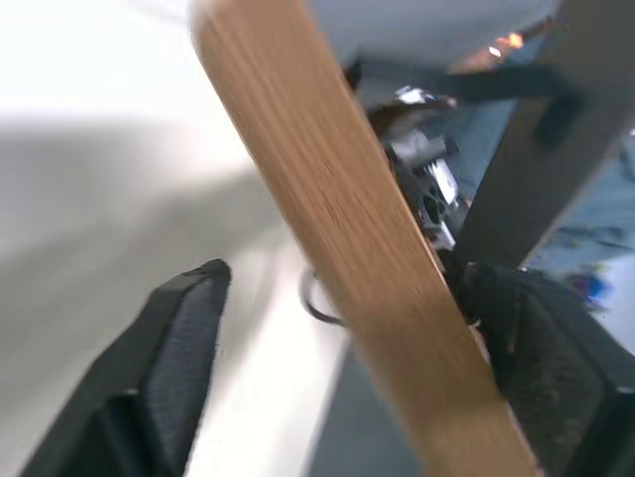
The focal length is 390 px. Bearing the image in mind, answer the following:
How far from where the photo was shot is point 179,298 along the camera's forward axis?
0.250 feet

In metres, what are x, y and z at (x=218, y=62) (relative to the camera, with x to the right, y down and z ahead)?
(-0.020, -0.035, 0.077)

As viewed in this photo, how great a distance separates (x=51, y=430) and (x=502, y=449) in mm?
90

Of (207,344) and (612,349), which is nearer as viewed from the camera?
(612,349)

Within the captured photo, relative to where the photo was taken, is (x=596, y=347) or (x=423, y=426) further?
(x=423, y=426)

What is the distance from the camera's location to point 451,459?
0.293ft

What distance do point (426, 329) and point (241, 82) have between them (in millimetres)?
65

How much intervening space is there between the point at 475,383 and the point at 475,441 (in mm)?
15

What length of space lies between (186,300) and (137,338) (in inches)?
0.51

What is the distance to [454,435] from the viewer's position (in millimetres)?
88

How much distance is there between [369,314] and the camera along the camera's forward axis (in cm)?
8.7

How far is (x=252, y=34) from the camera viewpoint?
76mm

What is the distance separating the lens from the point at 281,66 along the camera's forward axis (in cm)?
7.7

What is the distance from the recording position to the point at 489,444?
88 mm

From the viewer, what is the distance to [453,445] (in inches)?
3.48

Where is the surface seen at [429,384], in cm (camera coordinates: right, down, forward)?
(2.5, 3.2, 8.6)

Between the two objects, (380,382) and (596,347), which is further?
(380,382)

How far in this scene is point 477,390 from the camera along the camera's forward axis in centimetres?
8.6

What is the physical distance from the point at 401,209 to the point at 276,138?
3.0cm

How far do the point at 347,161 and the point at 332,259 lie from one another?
0.021 meters

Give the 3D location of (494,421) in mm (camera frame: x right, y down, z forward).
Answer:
(40, 41, 88)
